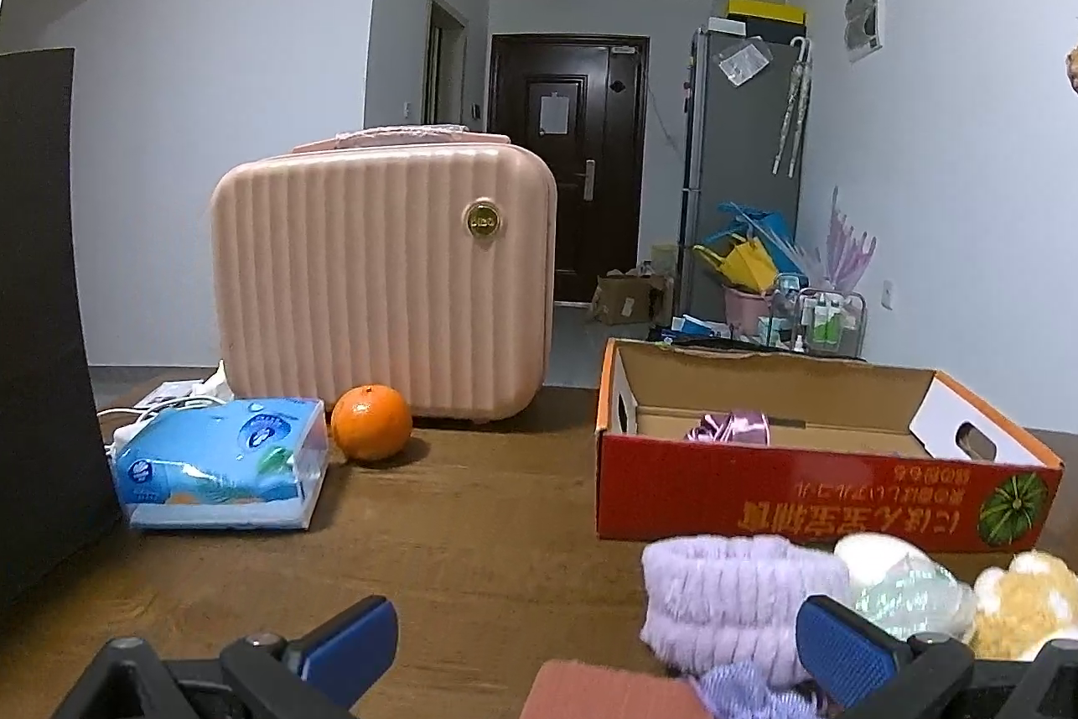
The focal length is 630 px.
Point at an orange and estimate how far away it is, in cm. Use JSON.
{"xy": [370, 421], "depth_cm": 44.3}
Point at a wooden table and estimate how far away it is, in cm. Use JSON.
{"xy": [469, 558], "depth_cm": 35.7}
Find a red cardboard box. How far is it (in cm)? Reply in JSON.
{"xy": [819, 495], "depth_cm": 36.2}
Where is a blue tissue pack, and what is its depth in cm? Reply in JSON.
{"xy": [221, 463], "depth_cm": 34.1}
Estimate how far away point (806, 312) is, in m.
1.940
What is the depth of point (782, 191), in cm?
280.3
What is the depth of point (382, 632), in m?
0.127
